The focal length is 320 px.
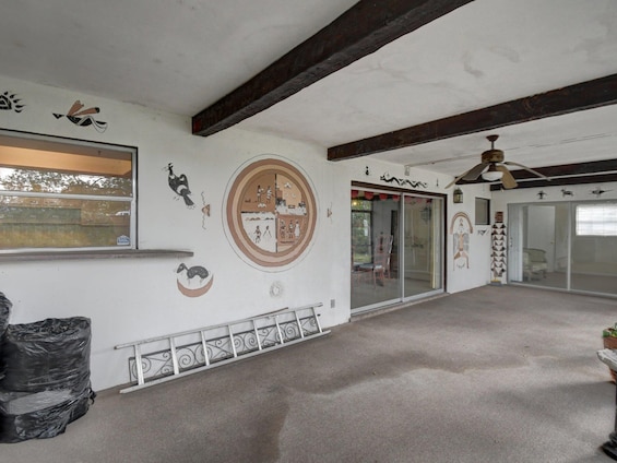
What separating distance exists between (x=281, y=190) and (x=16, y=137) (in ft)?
8.46

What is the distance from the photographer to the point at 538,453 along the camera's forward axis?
2.07 meters

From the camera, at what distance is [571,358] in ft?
11.8

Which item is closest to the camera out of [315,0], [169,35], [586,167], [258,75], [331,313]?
[315,0]

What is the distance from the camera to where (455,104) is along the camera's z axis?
119 inches

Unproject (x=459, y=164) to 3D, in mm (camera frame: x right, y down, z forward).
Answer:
(2785, -1239, 5849)

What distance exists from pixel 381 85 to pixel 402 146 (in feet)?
4.52

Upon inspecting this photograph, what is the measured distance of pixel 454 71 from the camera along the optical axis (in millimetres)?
2389

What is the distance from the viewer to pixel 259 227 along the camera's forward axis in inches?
155

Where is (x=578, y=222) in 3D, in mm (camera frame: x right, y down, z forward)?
(6228, -212, 7331)

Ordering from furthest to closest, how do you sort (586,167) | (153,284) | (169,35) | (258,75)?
(586,167) > (153,284) > (258,75) > (169,35)

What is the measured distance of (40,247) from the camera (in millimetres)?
2680

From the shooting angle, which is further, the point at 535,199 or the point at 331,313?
the point at 535,199

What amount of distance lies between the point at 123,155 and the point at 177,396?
231 centimetres

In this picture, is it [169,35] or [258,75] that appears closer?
[169,35]

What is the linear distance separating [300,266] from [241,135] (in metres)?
1.87

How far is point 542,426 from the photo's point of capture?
2.36 m

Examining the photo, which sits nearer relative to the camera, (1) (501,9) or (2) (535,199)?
(1) (501,9)

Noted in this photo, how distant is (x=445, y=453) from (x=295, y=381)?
139 centimetres

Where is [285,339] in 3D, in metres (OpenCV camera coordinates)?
(-0.30, 1.39, 4.07)

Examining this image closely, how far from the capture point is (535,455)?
6.72 feet

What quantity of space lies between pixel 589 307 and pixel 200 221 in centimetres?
703

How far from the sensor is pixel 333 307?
187 inches
